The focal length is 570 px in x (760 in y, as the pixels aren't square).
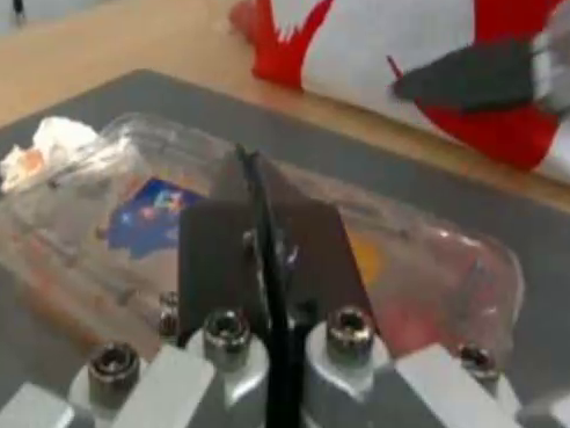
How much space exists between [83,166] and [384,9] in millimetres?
190

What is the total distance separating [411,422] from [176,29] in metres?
0.58

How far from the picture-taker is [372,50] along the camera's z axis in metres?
0.37

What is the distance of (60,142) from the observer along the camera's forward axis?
0.33m

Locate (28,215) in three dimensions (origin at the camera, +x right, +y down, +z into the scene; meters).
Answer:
(-0.131, 0.001, 0.272)

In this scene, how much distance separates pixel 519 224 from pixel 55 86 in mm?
381

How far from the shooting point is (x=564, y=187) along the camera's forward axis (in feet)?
1.08

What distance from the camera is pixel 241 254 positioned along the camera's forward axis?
0.12m

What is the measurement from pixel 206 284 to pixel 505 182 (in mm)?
262

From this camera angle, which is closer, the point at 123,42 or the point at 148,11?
the point at 123,42

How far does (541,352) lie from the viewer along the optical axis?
23.9 centimetres

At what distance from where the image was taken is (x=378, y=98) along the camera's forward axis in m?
0.39

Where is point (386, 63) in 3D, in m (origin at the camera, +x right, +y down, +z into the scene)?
(0.062, -0.071, 0.363)

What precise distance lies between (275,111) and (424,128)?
10.9 cm

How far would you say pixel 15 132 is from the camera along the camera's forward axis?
1.310ft

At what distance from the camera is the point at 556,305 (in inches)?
10.18

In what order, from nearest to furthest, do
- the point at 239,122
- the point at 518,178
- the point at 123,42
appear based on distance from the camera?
1. the point at 518,178
2. the point at 239,122
3. the point at 123,42

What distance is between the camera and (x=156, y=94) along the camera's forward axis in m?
0.46

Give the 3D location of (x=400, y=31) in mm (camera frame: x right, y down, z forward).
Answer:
(66, -81, 343)

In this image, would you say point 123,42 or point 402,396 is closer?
point 402,396

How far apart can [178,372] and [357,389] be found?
0.03 m

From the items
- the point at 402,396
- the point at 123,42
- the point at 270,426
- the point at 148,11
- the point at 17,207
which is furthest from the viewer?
the point at 148,11

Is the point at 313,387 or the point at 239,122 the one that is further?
the point at 239,122
